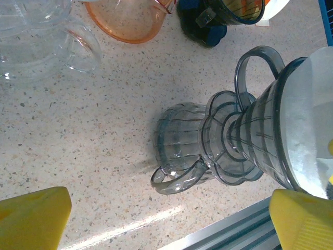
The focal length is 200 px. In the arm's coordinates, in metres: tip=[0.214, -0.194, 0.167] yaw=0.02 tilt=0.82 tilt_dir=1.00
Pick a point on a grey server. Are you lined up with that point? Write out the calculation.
Grey server: pixel (179, 137)
Where the gripper would land if lowered vertically: (98, 176)
Gap right in the picture ~ 0.073 m
Gap up in the picture ~ 0.044 m
Picture right, in the arm's axes = (cos(yaw), sin(yaw)) = (cos(0.02), sin(0.02)) = (1.000, 0.020)
Picture up, in the arm's axes = (-sin(yaw), cos(yaw)) = (-0.020, 1.000)
Move = gap right * picture right + gap up * picture up = 0.073 * (1.000, 0.020) + 0.044 * (-0.020, 1.000) = (0.072, 0.045) m
Goal = tip + move = (0.214, -0.194) + (0.072, 0.045) = (0.286, -0.149) m
Length of the move = sqrt(0.072**2 + 0.045**2) = 0.085 m
Lined up (within 0.02 m)? 0.085 >= 0.02, so no
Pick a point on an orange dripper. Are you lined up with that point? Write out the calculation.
Orange dripper: pixel (127, 21)
Where the gripper would land if lowered vertically: (98, 176)
Gap right in the picture ~ 0.024 m
Gap up in the picture ~ 0.203 m
Picture right, in the arm's axes = (cos(yaw), sin(yaw)) = (cos(0.02), sin(0.02)) = (1.000, 0.020)
Picture up, in the arm's axes = (-sin(yaw), cos(yaw)) = (-0.020, 1.000)
Move = gap right * picture right + gap up * picture up = 0.024 * (1.000, 0.020) + 0.203 * (-0.020, 1.000) = (0.020, 0.203) m
Goal = tip + move = (0.214, -0.194) + (0.020, 0.203) = (0.234, 0.009) m
Length of the move = sqrt(0.020**2 + 0.203**2) = 0.204 m
Lined up (within 0.02 m)? 0.204 >= 0.02, so no
